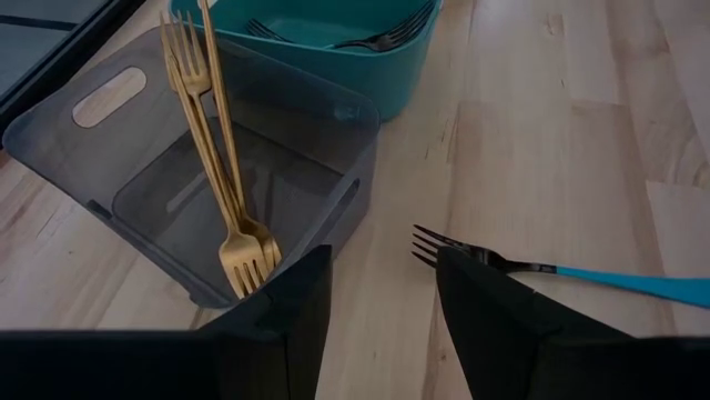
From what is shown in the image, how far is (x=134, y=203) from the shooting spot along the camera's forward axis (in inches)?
10.43

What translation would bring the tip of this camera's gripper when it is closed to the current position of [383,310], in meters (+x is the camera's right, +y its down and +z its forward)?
(0.005, 0.045, 0.106)

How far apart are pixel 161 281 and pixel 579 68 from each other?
0.383m

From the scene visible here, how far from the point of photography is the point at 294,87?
9.47 inches

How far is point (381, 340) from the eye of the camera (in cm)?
20.6

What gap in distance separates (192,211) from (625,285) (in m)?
0.288

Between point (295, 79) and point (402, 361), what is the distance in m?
0.184

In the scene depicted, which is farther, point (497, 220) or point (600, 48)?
point (600, 48)

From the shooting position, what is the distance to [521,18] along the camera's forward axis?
1.205 ft

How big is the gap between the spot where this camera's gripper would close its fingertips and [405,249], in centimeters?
12.8

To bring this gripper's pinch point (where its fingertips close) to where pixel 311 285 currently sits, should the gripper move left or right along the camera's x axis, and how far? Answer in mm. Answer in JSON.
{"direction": "left", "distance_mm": 20}

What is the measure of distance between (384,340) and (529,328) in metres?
0.156

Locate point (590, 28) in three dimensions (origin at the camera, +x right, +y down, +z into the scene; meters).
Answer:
(0.232, -0.174, 0.354)

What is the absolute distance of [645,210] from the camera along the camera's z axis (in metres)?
0.242

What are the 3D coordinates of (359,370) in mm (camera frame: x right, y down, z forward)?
(1, 92, 198)

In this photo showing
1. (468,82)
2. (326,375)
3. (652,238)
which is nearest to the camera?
(326,375)

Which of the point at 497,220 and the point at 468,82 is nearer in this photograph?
the point at 497,220

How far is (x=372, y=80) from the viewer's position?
245 millimetres

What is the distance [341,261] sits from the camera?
0.765 ft

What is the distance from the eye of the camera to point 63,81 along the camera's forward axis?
351 mm

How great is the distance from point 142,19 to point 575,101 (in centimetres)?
45.8

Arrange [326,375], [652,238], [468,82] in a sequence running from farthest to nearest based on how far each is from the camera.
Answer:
[468,82], [652,238], [326,375]

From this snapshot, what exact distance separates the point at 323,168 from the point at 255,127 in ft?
0.234

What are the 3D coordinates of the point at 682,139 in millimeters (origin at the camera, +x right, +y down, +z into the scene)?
(250, -49, 273)

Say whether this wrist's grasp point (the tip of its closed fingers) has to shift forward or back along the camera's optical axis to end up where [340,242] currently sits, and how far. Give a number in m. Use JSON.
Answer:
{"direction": "forward", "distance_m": 0.120}

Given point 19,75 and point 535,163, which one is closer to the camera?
point 535,163

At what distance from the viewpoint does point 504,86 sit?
31.4cm
